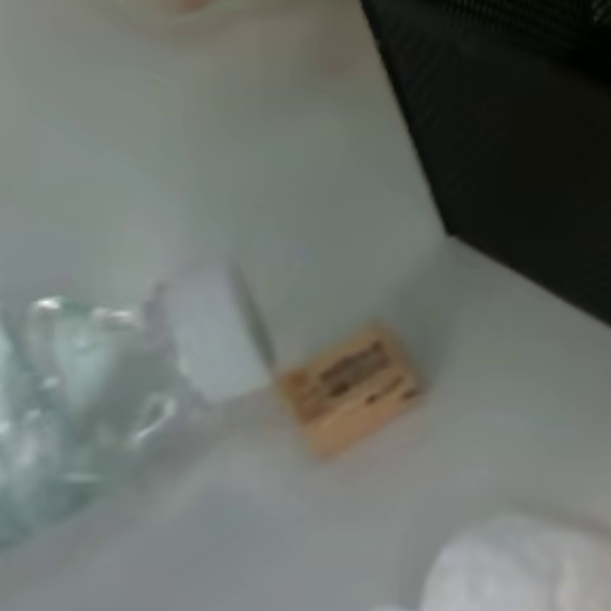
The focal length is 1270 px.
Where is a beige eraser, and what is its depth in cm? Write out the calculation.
Position in the image: (357, 386)
Endpoints: (298, 420), (406, 362)
Span in pixels = √((406 − 298)² + (420 − 362)²) = 123 px
Actual span ≈ 3.1 cm
Depth = focal length × actual span / span in pixels = 1270 × 3.1 / 123 = 32.0 cm
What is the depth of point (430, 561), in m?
0.308
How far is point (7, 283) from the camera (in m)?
0.377
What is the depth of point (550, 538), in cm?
30.1
